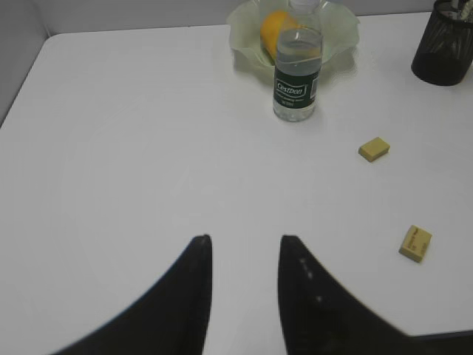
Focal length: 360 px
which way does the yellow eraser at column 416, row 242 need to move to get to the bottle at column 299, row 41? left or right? Left
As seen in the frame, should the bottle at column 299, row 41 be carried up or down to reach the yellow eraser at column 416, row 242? Down
